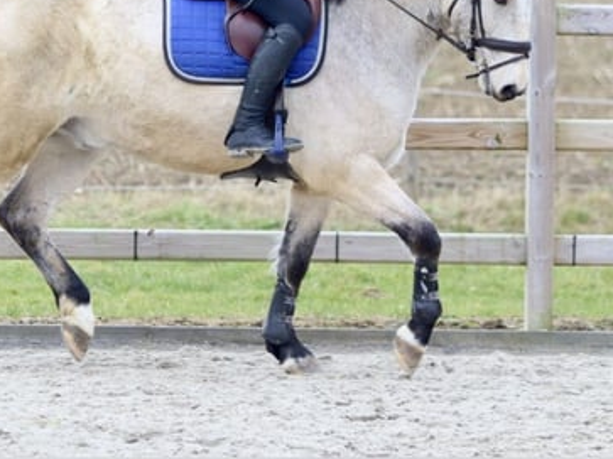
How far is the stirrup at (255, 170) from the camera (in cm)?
1438.3
